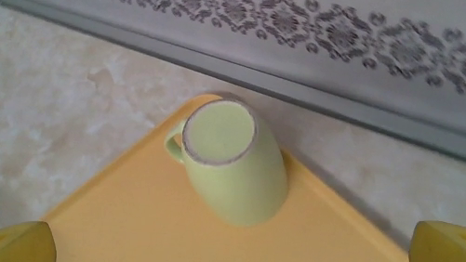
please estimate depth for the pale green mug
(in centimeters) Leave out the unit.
25.6
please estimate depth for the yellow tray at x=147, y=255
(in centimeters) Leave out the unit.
32.9
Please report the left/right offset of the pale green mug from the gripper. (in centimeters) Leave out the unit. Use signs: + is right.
-0.1
